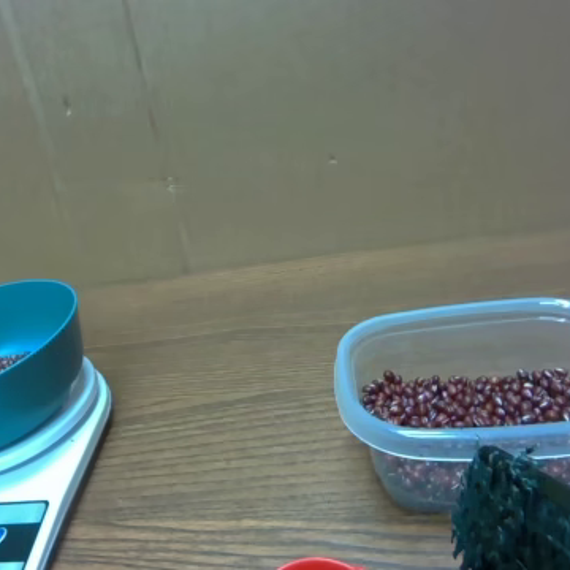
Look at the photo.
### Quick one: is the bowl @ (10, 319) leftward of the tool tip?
yep

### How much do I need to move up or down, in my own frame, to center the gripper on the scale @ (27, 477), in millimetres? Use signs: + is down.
+190

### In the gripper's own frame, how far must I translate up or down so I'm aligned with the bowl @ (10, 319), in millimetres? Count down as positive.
+144

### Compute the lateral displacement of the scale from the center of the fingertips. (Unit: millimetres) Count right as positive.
-129

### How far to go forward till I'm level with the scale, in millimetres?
185

